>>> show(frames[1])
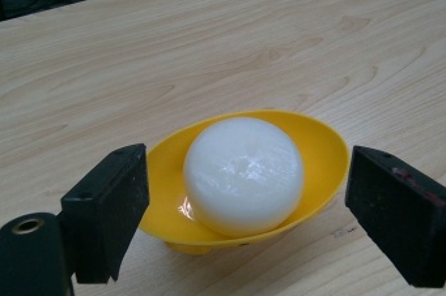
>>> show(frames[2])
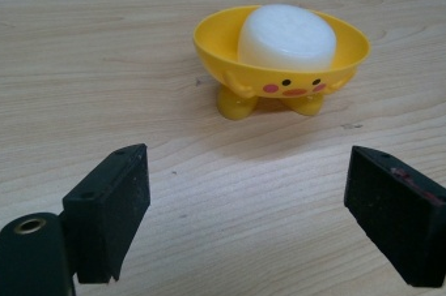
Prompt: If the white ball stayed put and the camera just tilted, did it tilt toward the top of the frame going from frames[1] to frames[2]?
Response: No.

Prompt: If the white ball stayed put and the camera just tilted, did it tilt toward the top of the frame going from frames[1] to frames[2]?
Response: No.

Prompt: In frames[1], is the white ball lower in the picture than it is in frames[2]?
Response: Yes.

